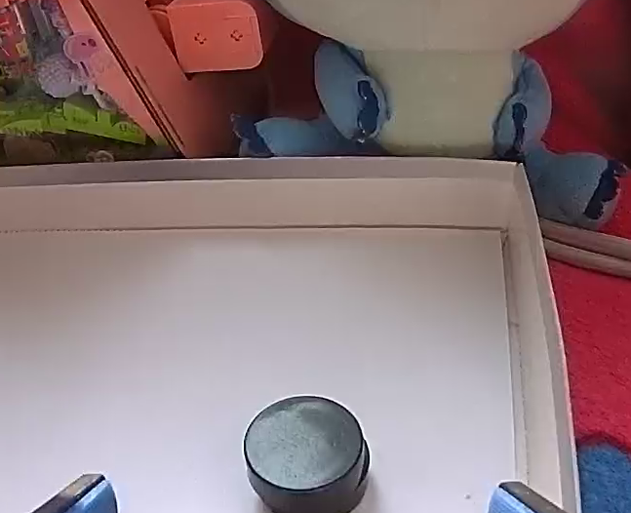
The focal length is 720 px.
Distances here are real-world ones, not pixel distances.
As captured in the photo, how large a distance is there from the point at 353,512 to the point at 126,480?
0.234ft

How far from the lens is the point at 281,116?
313mm

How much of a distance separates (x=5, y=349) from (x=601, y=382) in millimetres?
217

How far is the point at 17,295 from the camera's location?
0.284 meters

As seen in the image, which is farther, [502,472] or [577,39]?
[577,39]

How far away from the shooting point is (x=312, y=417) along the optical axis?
7.89 inches

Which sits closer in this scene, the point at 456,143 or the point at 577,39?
the point at 456,143

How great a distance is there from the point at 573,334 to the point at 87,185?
0.207 metres

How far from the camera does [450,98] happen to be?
27.4cm

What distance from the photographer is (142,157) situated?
0.310m

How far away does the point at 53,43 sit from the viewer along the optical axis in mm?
292

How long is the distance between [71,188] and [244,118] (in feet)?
0.269

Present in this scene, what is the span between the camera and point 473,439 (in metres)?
0.215

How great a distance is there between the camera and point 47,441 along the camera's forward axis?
0.225m

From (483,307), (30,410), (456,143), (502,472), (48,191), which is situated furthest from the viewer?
(48,191)

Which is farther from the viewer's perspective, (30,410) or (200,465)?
(30,410)

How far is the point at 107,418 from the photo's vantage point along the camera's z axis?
232 millimetres

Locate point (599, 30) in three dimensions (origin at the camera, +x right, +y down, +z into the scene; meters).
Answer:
(0.134, -0.109, 0.315)

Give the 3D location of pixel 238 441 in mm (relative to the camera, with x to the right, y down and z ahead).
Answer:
(-24, 57, 221)

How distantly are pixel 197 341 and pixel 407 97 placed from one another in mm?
122

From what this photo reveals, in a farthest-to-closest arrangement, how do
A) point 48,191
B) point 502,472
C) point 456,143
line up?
point 48,191
point 456,143
point 502,472

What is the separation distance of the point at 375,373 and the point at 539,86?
137 mm

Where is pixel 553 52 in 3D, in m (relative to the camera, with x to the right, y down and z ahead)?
(0.114, -0.099, 0.327)
